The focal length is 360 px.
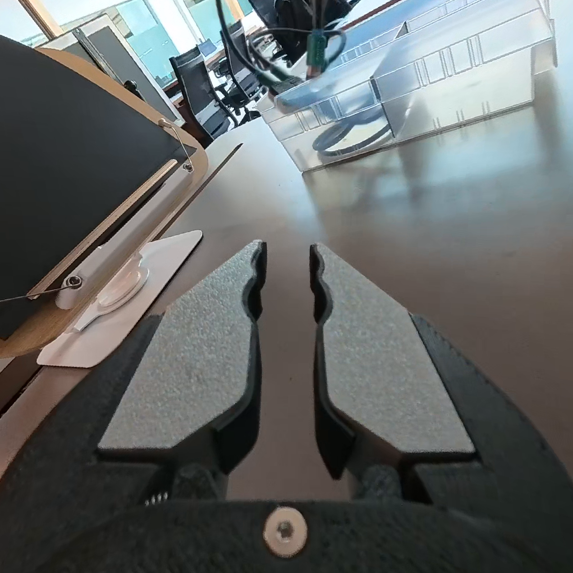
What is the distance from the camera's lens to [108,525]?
0.052 meters

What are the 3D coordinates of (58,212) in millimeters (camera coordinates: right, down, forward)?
(-206, -68, 328)

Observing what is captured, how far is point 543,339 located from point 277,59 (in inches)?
117.49

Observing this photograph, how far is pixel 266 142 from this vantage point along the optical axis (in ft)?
2.260

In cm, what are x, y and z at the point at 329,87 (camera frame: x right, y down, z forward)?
(4.5, -21.3, 37.9)

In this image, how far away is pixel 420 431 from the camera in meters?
0.067

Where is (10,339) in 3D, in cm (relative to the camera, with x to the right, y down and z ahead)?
(-20.8, 3.8, 27.7)

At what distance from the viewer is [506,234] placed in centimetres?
23.7

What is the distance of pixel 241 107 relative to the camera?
403.2 cm

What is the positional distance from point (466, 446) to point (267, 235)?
35.6cm

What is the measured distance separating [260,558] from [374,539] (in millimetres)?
15

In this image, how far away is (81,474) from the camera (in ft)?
0.201

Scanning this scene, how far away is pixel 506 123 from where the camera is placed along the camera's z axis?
1.086 ft

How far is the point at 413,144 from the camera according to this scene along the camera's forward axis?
1.289ft

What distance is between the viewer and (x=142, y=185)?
38.2 centimetres
